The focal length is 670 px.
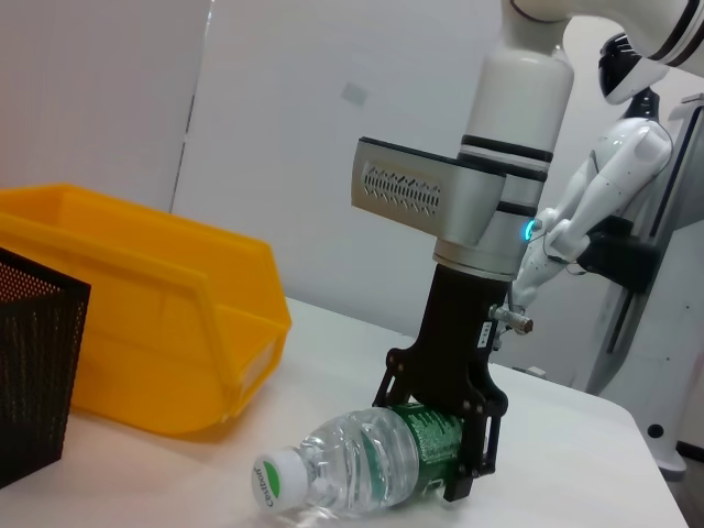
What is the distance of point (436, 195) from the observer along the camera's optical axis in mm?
400

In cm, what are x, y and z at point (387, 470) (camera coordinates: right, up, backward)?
(2.5, -11.9, -39.4)

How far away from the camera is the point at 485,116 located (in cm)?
41.5

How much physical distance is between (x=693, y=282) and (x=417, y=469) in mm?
1781

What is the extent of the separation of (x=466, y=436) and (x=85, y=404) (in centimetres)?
25.2

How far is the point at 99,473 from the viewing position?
394mm

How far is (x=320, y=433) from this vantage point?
0.39 meters

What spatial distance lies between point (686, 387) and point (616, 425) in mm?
1510

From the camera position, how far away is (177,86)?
0.80m

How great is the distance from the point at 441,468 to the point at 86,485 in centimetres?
21.0

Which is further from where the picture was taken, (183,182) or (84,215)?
(183,182)

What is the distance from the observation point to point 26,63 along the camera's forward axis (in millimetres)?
539

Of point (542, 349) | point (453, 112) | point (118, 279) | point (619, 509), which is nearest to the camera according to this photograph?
point (118, 279)

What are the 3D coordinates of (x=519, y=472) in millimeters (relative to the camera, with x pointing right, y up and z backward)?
(138, -163, -534)

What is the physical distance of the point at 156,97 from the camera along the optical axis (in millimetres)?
757

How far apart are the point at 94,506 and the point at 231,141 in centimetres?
56.5

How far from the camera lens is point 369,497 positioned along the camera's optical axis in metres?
0.39

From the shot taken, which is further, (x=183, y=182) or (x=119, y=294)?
(x=183, y=182)

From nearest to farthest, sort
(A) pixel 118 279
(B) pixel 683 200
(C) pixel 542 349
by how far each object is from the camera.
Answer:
1. (A) pixel 118 279
2. (B) pixel 683 200
3. (C) pixel 542 349

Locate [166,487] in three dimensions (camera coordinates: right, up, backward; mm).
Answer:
(-105, -130, -398)

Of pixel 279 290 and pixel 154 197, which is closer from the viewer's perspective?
pixel 279 290

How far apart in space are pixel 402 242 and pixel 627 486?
1.267ft

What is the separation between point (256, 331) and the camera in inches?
21.27
